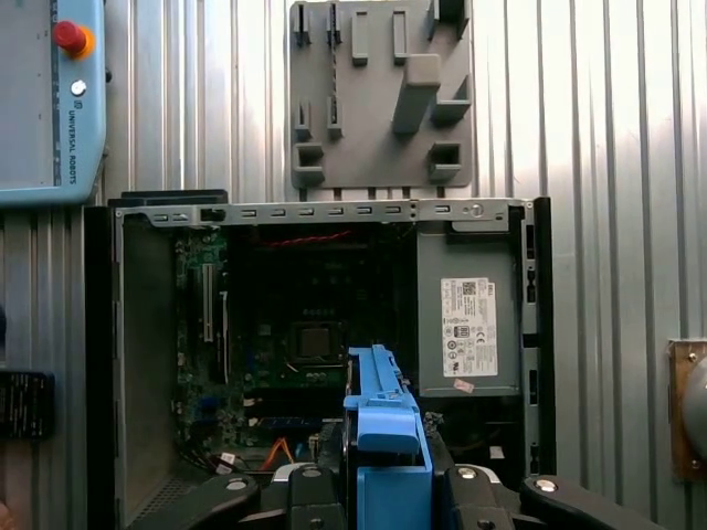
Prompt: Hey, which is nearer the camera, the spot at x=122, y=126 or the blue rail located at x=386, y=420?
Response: blue rail located at x=386, y=420

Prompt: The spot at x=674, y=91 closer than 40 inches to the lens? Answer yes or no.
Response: yes

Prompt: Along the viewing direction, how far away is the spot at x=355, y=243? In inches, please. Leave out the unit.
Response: 18.7

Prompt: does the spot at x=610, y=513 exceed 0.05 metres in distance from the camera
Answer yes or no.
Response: yes

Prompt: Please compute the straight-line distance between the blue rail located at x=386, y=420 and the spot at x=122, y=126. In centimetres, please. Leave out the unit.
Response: 51.8

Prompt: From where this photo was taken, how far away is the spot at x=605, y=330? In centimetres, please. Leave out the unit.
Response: 49.8

